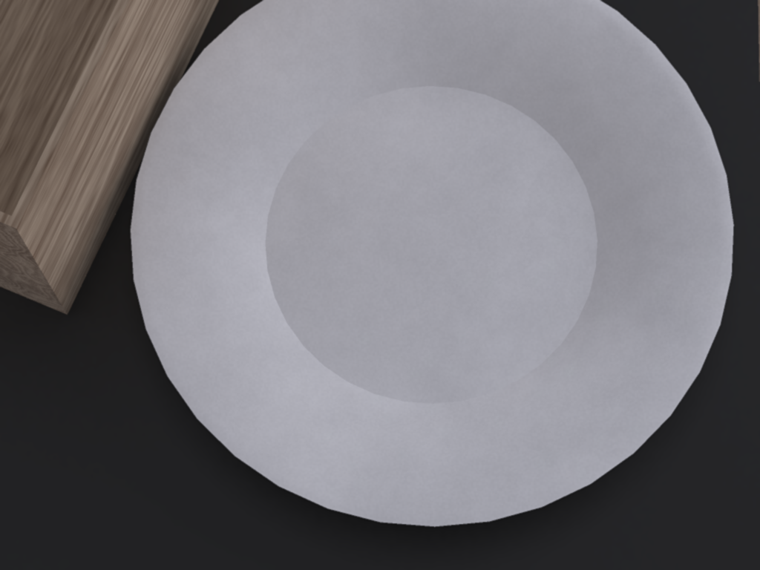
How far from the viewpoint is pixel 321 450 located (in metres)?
0.564

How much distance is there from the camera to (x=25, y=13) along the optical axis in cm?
61.0

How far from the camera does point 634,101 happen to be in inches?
23.20

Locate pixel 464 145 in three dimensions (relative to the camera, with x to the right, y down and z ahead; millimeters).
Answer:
(24, -39, 597)

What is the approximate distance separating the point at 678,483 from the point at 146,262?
154 millimetres

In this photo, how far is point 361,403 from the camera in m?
0.575

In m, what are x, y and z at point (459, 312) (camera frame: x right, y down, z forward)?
(0.021, 0.008, 0.583)

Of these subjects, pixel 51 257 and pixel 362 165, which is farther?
pixel 362 165

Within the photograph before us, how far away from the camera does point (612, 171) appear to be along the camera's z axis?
1.935ft

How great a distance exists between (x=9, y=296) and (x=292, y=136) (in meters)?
0.089

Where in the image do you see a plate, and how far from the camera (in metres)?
(432, 249), 0.588 metres

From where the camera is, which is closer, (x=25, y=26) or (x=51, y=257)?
(x=51, y=257)

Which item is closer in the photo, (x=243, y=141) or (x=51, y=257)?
(x=51, y=257)

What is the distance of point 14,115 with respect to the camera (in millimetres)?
602

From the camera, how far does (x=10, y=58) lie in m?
0.607

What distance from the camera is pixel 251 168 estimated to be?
591mm

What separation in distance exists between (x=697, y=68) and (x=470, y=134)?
6.8cm

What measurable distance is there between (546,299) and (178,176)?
0.345ft
